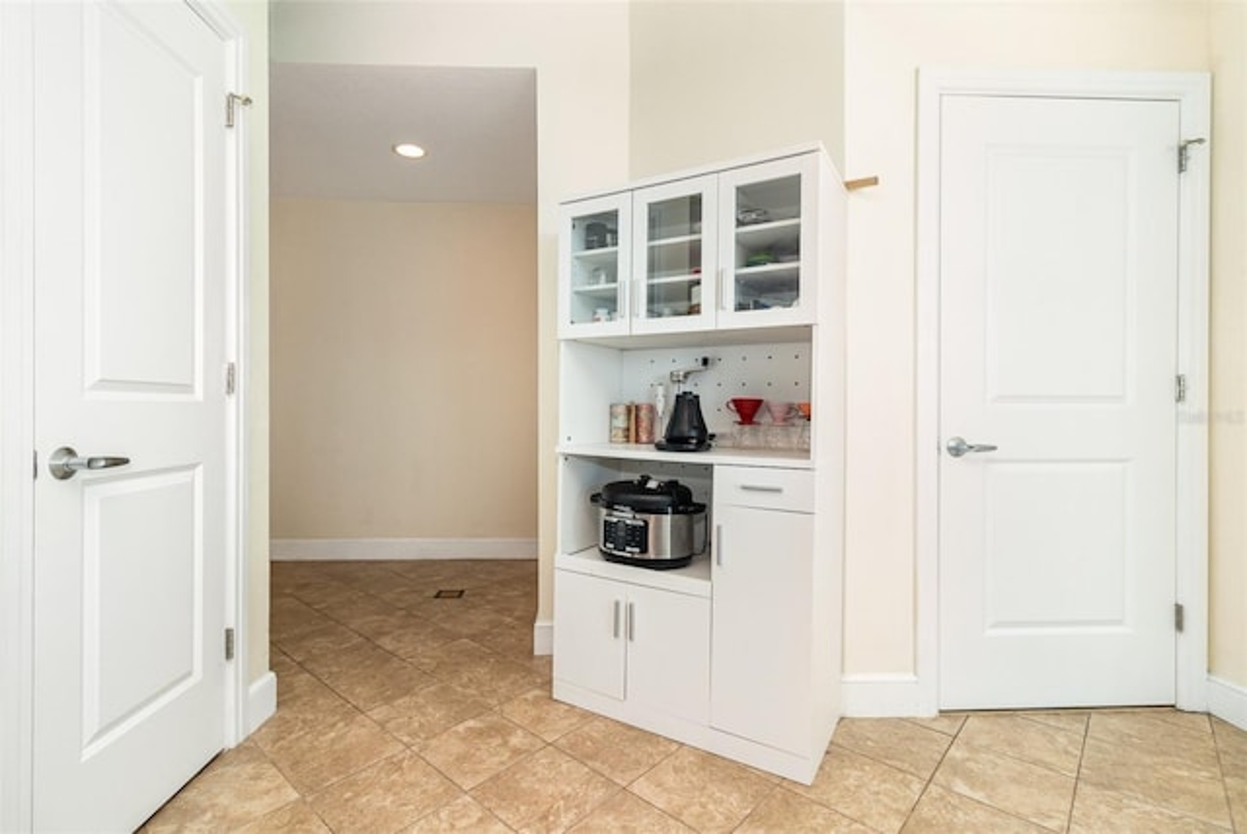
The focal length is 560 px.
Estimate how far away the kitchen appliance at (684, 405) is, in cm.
199.8
